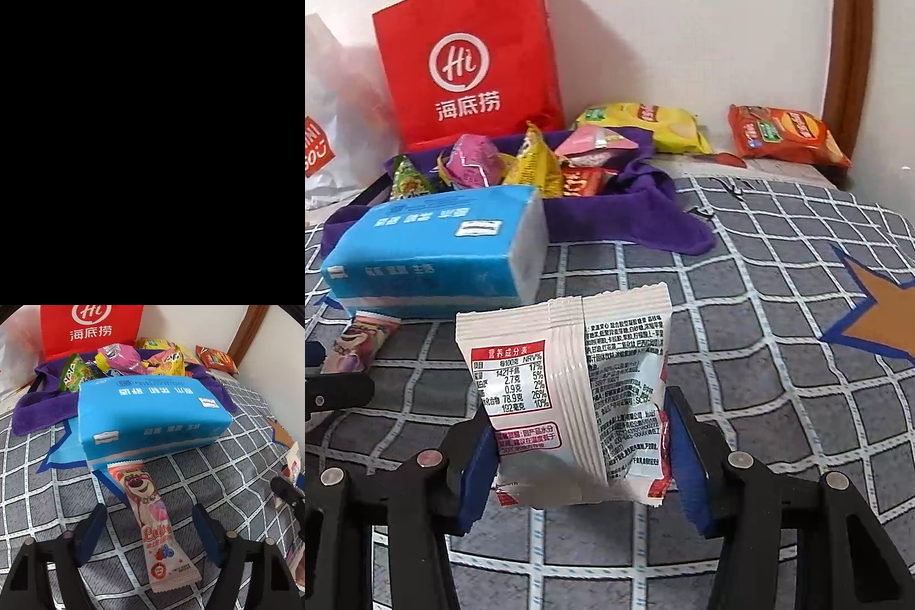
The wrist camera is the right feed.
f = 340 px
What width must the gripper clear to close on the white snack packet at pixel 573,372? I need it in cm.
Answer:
5.2 cm
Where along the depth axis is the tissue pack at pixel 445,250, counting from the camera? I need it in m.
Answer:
0.182 m
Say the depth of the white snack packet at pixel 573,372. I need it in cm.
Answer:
9.2 cm
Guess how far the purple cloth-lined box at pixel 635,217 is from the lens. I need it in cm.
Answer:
25.1 cm
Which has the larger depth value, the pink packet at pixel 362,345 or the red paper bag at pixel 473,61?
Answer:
the red paper bag
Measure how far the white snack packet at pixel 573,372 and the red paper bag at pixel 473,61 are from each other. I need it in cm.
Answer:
43.2 cm
